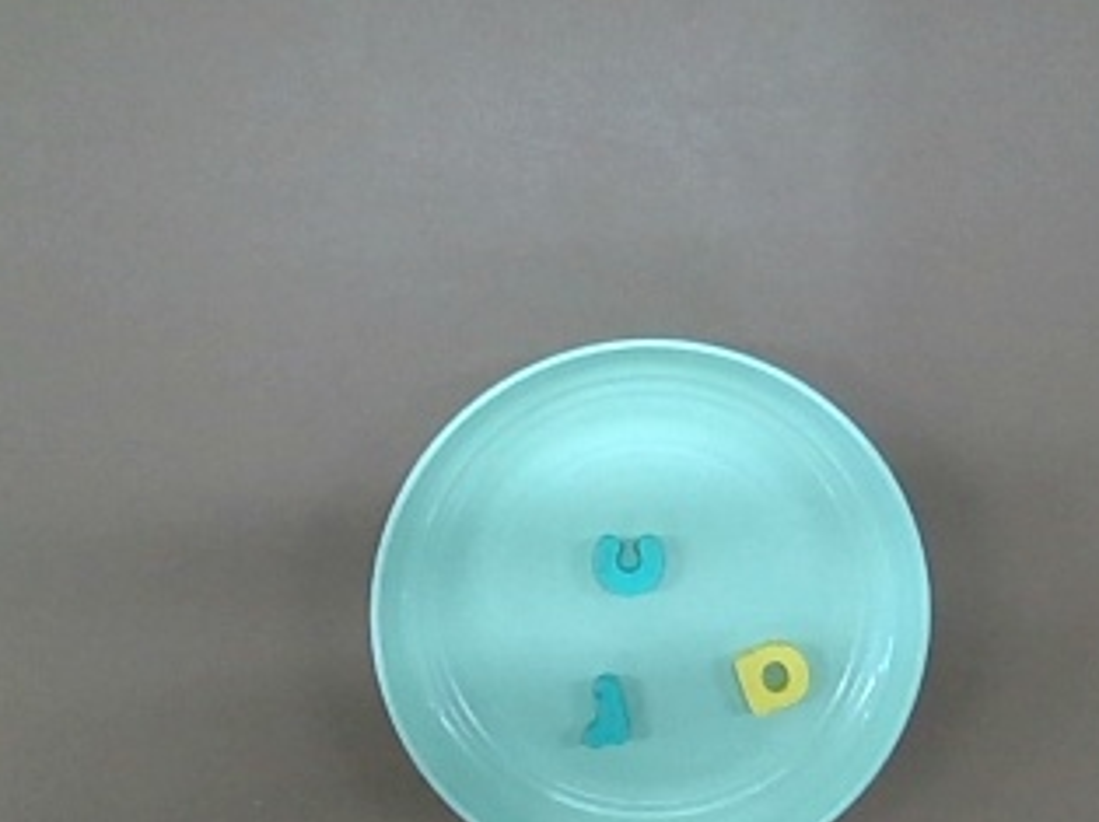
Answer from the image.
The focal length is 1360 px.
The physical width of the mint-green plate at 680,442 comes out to 20cm.
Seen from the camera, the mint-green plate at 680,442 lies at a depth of 49cm.
